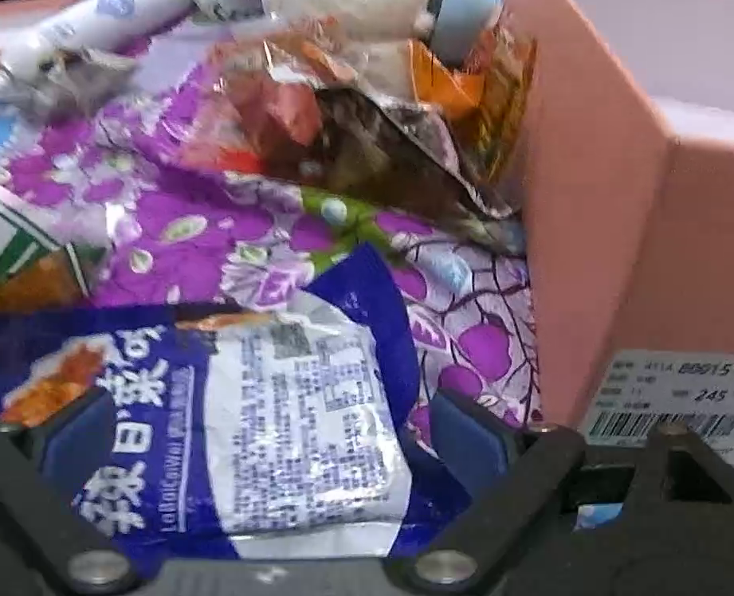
depth reading for the spot at pixel (730, 29): 36.9 centimeters
depth reading for the spot at pixel (720, 485): 7.5 centimeters
depth reading for the spot at pixel (491, 40): 32.6 centimeters
depth reading for the spot at pixel (46, 191): 29.6 centimeters
depth reading for the spot at pixel (453, 221): 27.2 centimeters
depth reading for the spot at pixel (117, 366): 18.9 centimeters
the spot at pixel (63, 185) range from camera: 30.3 centimeters
